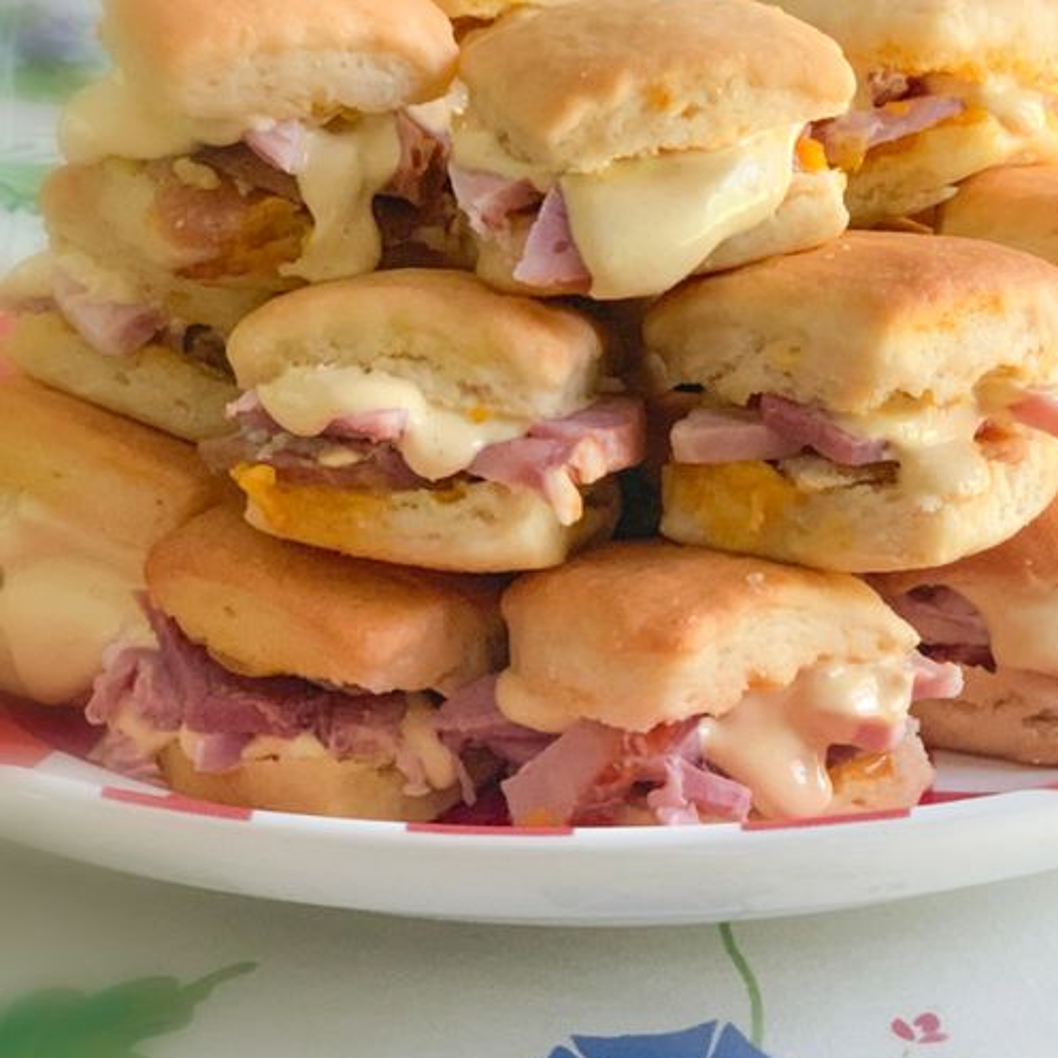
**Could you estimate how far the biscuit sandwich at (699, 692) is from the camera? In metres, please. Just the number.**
0.557

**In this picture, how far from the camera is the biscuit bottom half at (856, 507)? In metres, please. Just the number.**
0.598

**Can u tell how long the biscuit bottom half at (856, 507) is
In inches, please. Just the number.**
2.4

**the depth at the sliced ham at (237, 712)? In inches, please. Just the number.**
22.6

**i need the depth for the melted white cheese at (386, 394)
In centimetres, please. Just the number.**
58.8

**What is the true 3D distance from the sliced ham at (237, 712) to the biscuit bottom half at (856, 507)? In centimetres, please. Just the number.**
10.1

